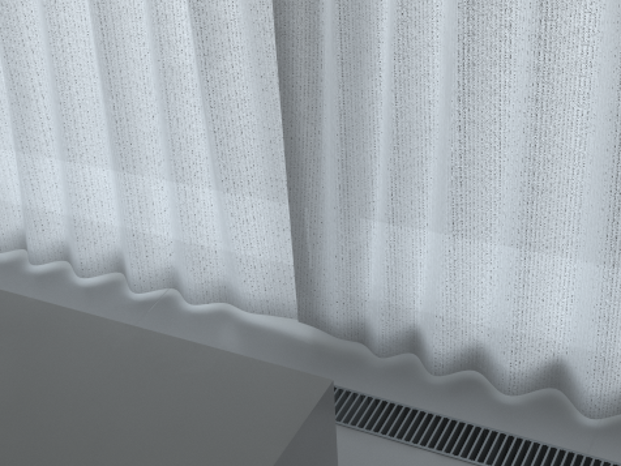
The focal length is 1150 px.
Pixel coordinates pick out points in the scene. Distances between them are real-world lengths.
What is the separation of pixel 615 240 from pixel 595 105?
25 cm

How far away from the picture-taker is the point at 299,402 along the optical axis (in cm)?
170

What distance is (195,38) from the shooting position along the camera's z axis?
2347mm

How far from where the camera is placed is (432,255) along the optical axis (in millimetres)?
2401

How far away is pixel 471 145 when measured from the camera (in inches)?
86.4

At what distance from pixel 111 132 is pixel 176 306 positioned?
18.7 inches

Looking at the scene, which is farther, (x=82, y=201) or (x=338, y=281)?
(x=82, y=201)

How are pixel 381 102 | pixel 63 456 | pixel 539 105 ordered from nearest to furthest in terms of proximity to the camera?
1. pixel 63 456
2. pixel 539 105
3. pixel 381 102

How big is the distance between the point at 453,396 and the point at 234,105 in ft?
2.51

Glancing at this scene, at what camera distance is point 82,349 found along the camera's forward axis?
1832mm

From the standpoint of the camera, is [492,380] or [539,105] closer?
[539,105]

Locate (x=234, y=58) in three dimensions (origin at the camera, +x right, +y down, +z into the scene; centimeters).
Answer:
(-16, -37, 240)

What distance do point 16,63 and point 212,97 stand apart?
54cm

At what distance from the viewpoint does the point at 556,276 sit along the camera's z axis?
91.1 inches

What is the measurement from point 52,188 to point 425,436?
111 cm

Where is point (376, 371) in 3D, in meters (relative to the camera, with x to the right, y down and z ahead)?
(0.14, 0.30, 2.56)

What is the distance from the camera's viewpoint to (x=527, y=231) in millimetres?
2239

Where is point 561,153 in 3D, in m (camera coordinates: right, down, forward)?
(0.45, -0.15, 2.17)

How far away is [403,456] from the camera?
233cm

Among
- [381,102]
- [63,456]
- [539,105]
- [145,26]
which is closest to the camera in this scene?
[63,456]

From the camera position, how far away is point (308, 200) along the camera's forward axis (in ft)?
8.08

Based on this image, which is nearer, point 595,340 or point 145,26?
point 595,340

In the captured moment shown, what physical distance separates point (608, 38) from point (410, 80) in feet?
1.22
